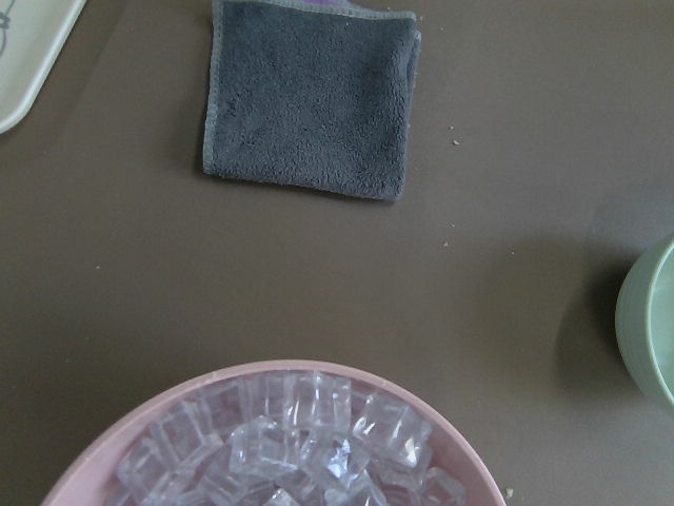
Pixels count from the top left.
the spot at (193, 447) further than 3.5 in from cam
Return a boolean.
true

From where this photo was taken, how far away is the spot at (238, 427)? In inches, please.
8.4 in

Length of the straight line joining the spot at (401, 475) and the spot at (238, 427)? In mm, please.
79 mm

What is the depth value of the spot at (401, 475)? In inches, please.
8.9 in

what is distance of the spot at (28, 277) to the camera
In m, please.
0.272 m

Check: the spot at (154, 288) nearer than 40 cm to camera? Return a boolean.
true

